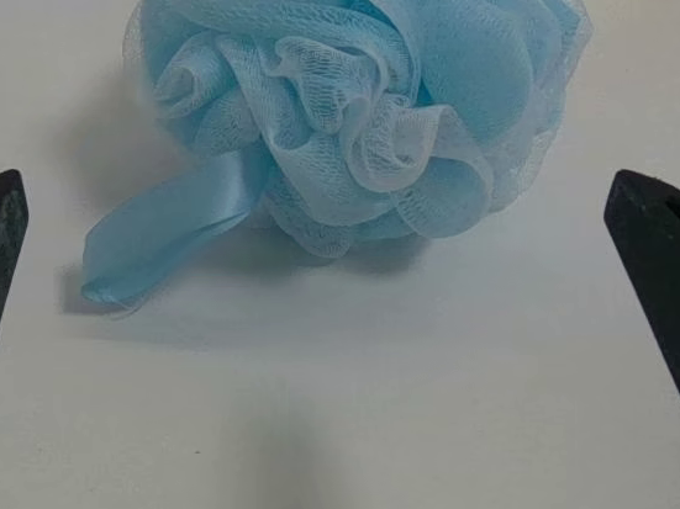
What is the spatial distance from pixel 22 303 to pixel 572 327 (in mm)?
163

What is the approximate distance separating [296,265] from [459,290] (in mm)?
51

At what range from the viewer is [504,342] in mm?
239

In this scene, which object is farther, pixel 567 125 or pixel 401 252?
pixel 567 125

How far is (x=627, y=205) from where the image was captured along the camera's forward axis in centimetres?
12.6

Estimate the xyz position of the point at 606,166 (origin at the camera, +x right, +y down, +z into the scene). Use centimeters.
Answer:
(9.7, -3.3, 30.5)

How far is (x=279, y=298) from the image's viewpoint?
241 millimetres

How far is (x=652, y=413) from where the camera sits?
226mm

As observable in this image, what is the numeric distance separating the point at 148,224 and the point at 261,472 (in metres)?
0.070

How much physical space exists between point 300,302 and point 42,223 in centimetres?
9.0

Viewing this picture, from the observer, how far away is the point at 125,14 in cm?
36.0

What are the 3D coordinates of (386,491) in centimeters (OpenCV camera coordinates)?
(1.1, 5.8, 20.0)

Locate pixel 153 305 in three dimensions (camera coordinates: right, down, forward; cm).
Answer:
(-5.6, 1.5, 23.4)

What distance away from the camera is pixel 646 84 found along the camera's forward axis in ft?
1.158

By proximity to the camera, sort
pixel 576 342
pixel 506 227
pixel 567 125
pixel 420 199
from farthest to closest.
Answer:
pixel 567 125, pixel 506 227, pixel 576 342, pixel 420 199

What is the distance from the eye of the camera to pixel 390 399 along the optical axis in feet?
0.721

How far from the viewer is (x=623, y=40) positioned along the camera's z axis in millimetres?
380

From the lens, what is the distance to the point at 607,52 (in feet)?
1.216

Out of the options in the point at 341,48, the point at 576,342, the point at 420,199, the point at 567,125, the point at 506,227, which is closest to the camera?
the point at 341,48

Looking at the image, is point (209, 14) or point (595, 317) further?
point (595, 317)

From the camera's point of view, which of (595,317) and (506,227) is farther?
(506,227)

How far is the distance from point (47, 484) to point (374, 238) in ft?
0.380

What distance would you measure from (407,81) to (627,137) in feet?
0.512
